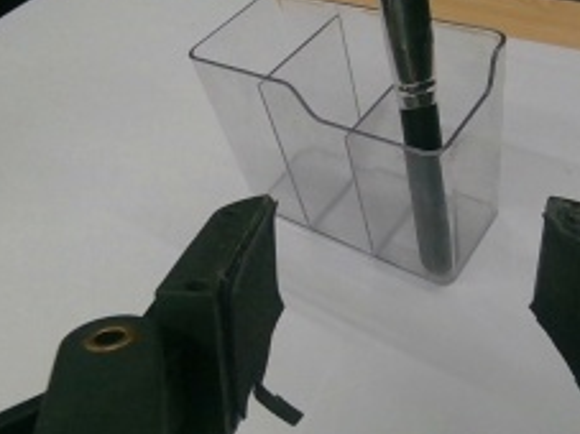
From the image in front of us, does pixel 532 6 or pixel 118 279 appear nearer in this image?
pixel 118 279

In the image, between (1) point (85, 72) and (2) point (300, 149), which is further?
(1) point (85, 72)

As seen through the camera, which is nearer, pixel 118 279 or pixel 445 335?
pixel 445 335

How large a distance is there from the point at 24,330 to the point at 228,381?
26.7 cm

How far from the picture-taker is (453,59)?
23.4cm

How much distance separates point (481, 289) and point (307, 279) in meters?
0.086

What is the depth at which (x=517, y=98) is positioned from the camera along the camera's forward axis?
13.18 inches

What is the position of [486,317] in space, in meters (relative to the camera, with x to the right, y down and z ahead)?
(0.089, 0.046, 0.242)

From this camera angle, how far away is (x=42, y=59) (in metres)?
0.515

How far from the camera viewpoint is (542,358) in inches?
8.77

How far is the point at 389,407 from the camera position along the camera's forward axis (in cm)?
22.8

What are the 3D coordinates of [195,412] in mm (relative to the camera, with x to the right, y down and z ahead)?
(-13, 27, 79)

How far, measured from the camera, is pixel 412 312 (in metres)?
0.254

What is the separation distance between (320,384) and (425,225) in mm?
84

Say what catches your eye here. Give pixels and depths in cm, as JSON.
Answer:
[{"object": "makeup brush", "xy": [415, 85], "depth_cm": 22.5}]

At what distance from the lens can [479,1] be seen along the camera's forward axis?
0.460m

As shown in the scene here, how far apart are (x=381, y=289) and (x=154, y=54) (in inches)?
12.24

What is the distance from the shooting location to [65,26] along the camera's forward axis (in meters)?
0.549
